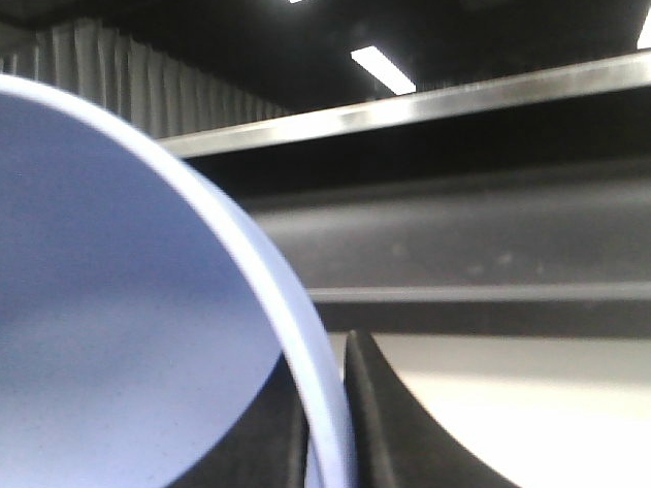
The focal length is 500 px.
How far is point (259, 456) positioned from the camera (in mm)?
70

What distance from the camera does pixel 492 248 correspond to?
11.71 inches

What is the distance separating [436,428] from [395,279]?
24.0cm

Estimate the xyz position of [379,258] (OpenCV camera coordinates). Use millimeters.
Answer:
(35, 9, 324)

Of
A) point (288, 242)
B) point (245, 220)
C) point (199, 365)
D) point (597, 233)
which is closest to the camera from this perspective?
point (245, 220)

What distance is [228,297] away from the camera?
0.450ft

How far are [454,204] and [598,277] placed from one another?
90 millimetres

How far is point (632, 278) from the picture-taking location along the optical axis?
26.4 centimetres

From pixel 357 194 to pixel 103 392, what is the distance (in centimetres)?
22.6

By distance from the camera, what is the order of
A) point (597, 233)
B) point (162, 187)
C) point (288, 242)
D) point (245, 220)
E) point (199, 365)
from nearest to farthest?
1. point (245, 220)
2. point (162, 187)
3. point (199, 365)
4. point (597, 233)
5. point (288, 242)

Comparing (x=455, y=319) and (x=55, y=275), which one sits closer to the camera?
(x=55, y=275)

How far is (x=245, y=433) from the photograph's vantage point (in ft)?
0.249

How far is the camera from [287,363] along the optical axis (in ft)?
0.324

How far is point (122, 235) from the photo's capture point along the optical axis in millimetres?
138

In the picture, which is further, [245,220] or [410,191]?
[410,191]

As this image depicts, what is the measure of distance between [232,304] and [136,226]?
0.107ft

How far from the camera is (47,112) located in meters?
0.095

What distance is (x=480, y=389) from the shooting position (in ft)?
1.079

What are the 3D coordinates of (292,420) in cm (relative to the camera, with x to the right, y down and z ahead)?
(-0.5, 2.7, 7.9)

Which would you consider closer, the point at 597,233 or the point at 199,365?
the point at 199,365

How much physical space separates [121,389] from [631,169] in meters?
0.277

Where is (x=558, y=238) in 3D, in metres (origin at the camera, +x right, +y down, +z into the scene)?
(0.132, -0.003, 0.285)

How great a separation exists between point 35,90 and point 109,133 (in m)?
0.019
